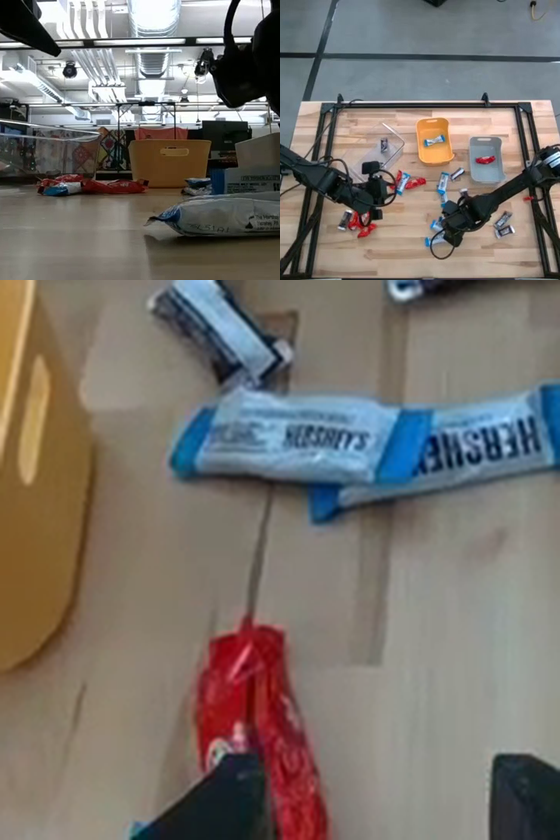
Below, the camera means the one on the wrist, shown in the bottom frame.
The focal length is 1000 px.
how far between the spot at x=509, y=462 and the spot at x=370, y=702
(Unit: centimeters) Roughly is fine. 9 cm
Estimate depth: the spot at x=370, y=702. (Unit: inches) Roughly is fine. 12 in
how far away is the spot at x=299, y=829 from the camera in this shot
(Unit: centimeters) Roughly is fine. 27 cm
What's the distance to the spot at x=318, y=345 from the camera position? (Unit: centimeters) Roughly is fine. 38 cm
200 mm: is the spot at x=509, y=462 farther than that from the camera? yes
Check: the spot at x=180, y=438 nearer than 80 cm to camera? yes
